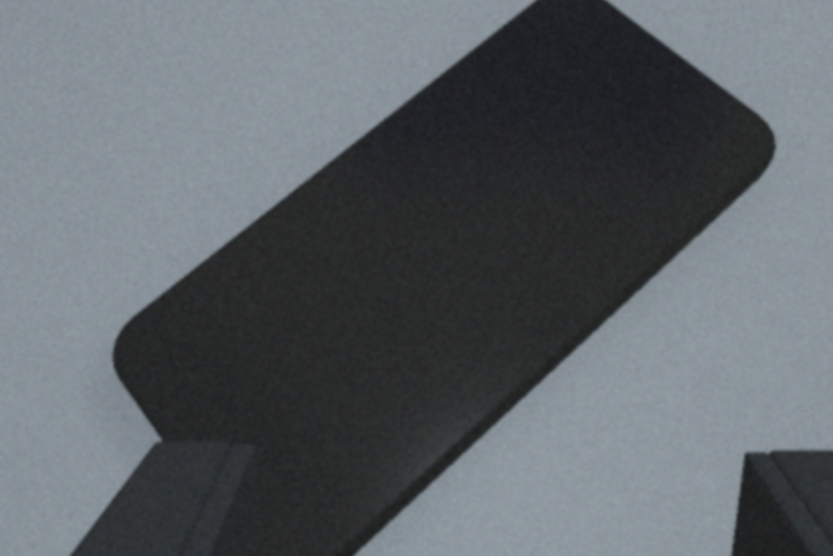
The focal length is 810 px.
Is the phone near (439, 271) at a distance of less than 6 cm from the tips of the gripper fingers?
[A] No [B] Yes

A

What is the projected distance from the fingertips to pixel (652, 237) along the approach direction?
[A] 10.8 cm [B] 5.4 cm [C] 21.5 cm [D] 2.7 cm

A

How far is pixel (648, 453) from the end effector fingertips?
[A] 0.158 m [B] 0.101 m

B

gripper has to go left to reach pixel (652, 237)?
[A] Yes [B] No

B

